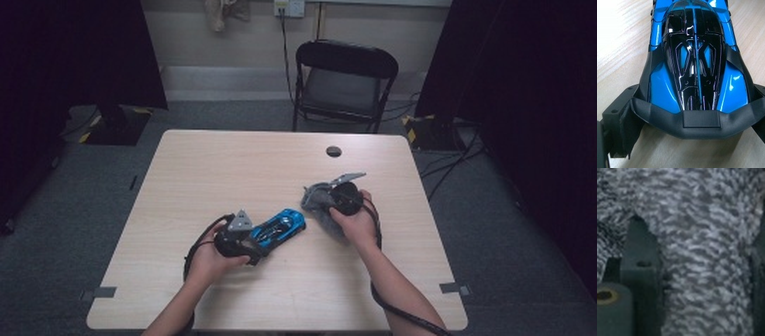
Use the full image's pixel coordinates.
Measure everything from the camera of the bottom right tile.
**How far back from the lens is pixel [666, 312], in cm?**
7.4 centimetres

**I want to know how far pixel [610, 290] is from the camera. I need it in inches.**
2.7 inches

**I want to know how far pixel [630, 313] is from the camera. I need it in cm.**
6.3 centimetres

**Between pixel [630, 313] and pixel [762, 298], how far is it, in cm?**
2.8 centimetres

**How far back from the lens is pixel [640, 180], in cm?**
7.7 centimetres

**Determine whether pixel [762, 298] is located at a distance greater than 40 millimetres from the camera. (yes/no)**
yes

